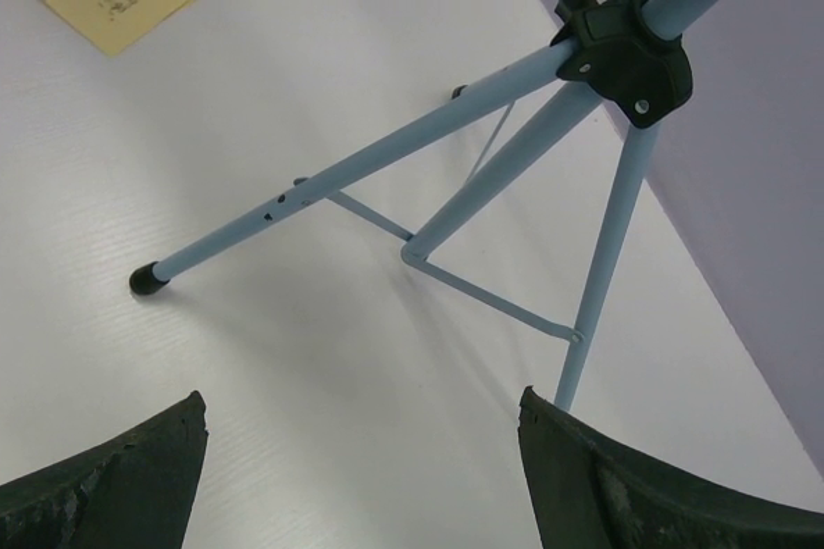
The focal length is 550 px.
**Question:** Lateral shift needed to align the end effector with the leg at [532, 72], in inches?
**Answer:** 2.7 in right, approximately.

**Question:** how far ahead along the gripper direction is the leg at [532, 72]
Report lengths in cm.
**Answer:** Approximately 14.3 cm.

